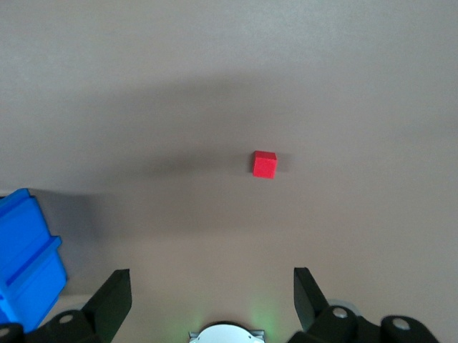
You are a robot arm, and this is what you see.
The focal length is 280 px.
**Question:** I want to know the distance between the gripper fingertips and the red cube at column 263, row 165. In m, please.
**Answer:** 0.308

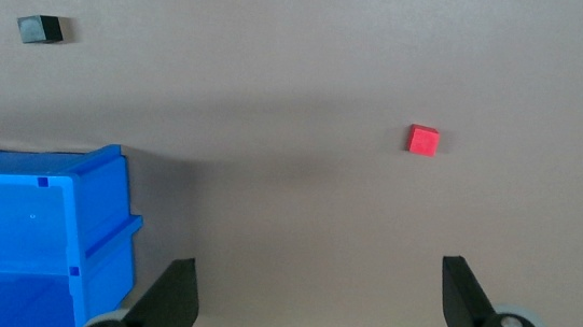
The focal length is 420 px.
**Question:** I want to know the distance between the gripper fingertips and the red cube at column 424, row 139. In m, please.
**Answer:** 0.441

